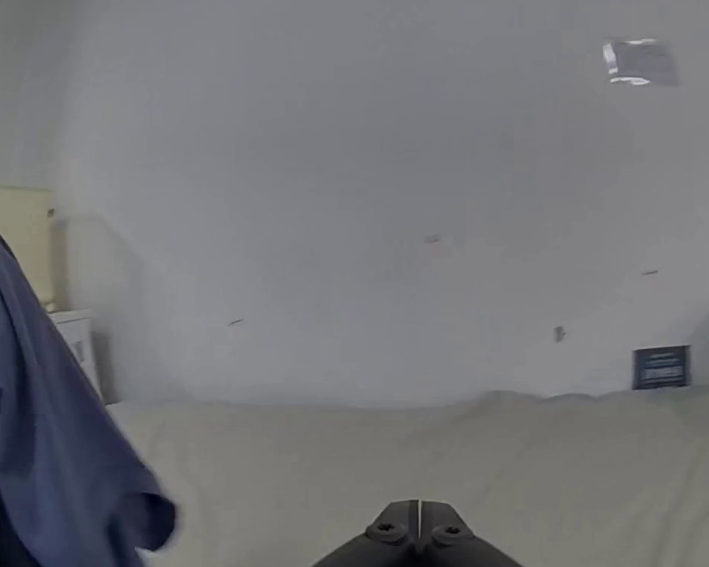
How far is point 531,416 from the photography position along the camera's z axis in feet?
2.953

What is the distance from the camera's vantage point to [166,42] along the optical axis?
1.444 meters

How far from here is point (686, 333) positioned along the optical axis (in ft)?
3.119

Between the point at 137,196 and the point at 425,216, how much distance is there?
107.5 centimetres

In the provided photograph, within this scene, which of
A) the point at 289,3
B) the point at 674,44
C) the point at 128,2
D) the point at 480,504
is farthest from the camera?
the point at 128,2

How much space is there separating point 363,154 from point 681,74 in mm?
1006

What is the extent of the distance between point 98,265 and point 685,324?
81.45 inches

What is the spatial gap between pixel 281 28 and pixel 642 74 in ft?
3.781

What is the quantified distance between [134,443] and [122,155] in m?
1.121

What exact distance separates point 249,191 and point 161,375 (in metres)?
0.739

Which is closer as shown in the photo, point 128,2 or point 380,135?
point 380,135

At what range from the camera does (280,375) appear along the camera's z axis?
130.9 cm

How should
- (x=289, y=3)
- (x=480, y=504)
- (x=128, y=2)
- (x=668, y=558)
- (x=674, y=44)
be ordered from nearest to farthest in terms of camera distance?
(x=668, y=558) < (x=480, y=504) < (x=674, y=44) < (x=289, y=3) < (x=128, y=2)

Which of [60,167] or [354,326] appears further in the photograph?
[60,167]

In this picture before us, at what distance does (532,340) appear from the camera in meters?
1.089

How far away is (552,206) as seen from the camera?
3.500 feet

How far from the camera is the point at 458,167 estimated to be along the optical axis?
1141mm

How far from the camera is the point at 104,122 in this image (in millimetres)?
1546

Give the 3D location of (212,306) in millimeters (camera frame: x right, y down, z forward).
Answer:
(-475, 69, 1384)

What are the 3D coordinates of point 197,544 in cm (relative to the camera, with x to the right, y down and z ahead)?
(-24.2, 37.0, 52.2)

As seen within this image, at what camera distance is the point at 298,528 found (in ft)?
1.846

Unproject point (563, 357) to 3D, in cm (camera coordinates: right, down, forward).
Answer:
(57.1, 20.1, 106.3)

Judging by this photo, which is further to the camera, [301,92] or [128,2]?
[128,2]
